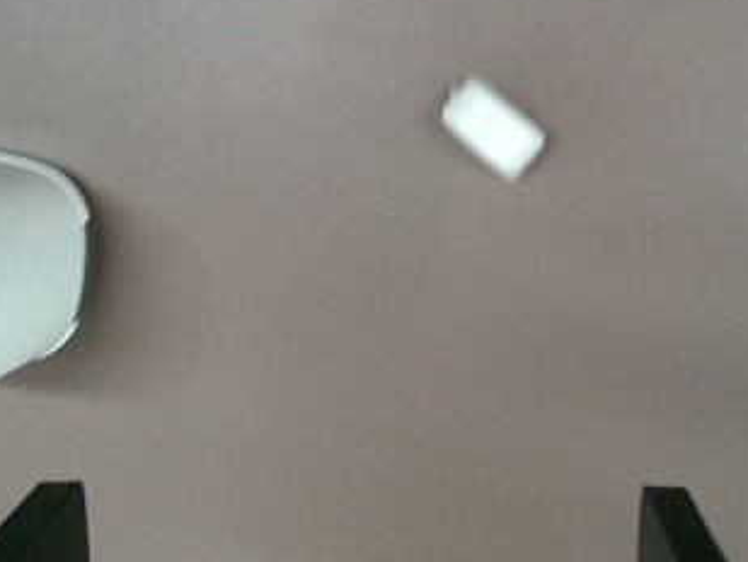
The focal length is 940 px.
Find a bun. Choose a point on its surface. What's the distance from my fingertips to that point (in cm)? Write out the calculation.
Where the fingertips would meet: at (362, 542), depth ≈ 16.4 cm
Bun: at (495, 127), depth ≈ 58.4 cm
Forward = object depth − fingertip depth = 58.4 − 16.4 = 42.0 cm
Right of the fingertips ≈ 5.6 cm
Down from the fingertips ≈ -10.0 cm
Straight-line distance = √(forward² + right² + down²) = √(42.0² + 5.6² + (-10.0)²) = 43.5 cm
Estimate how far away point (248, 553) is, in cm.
65.9
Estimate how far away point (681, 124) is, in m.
0.606
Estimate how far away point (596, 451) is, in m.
0.631
